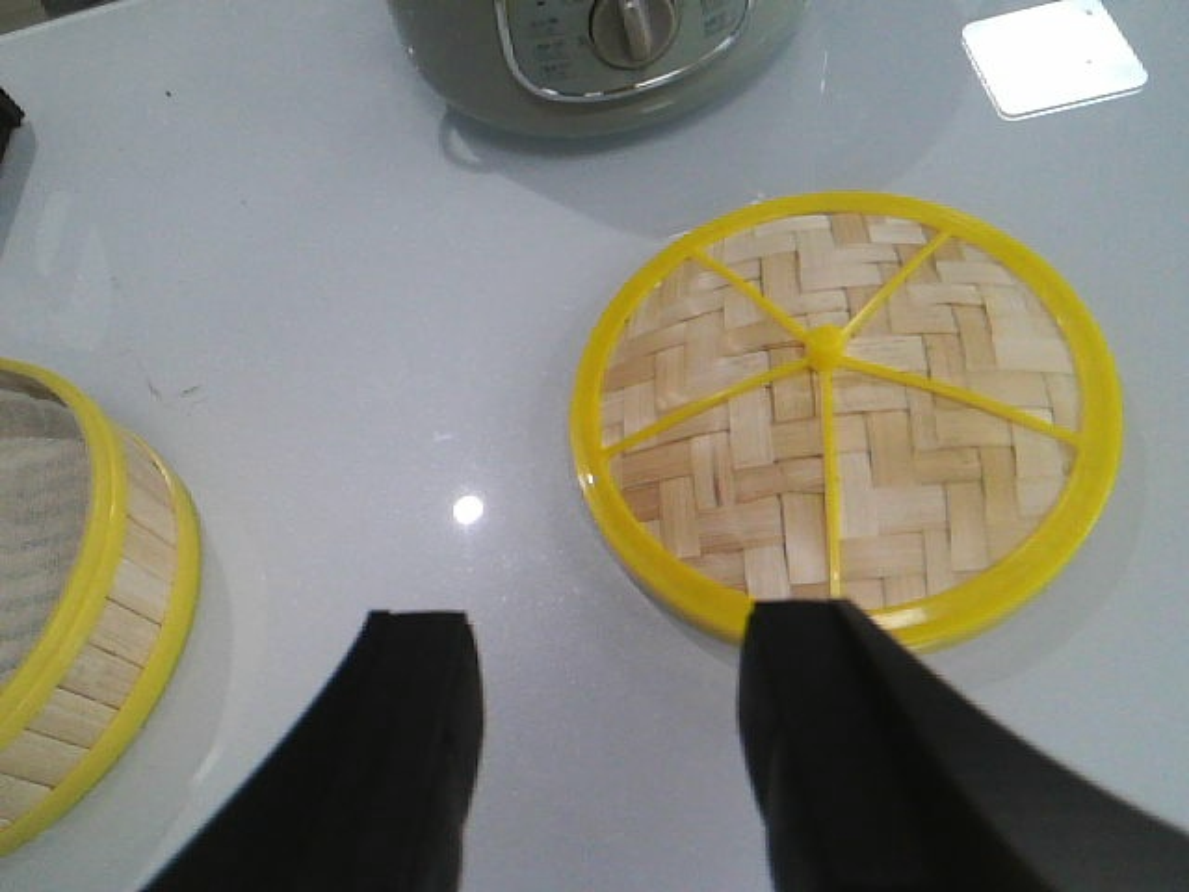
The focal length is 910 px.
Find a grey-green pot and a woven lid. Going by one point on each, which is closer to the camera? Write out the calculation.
Grey-green pot: pixel (595, 47), depth ≈ 43.6 cm
Woven lid: pixel (846, 419), depth ≈ 35.5 cm
Compare the depths: 35.5 < 43.6
Answer: woven lid
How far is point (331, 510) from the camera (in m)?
0.428
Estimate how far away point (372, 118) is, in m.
0.576
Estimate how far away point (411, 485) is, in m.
0.426
